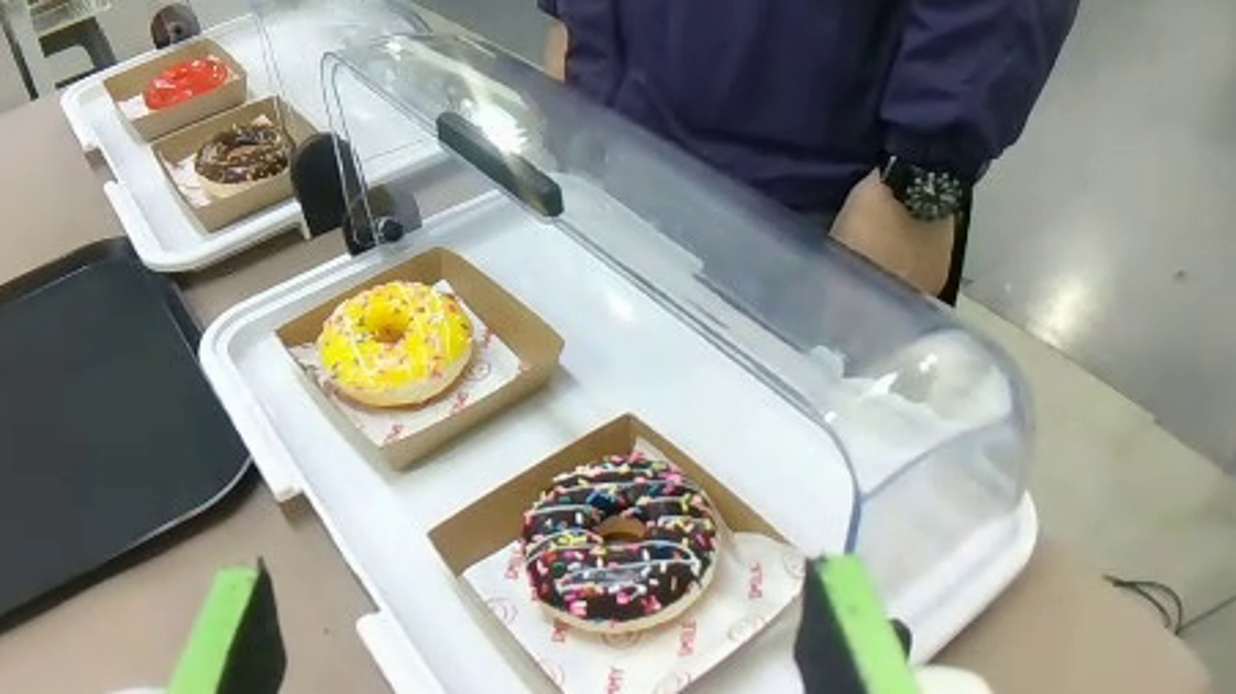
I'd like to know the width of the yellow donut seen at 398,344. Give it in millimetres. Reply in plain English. Edge to edge, the yellow donut seen at 398,344 spans 94 millimetres.
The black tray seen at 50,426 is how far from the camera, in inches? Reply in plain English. Relative to the camera, the black tray seen at 50,426 sits at a depth of 24.6 inches.
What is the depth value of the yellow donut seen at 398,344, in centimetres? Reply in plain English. The distance from the camera to the yellow donut seen at 398,344 is 58.5 centimetres.
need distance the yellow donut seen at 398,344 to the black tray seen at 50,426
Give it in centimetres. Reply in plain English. Measured in 3D, the distance from the yellow donut seen at 398,344 to the black tray seen at 50,426 is 25.8 centimetres.
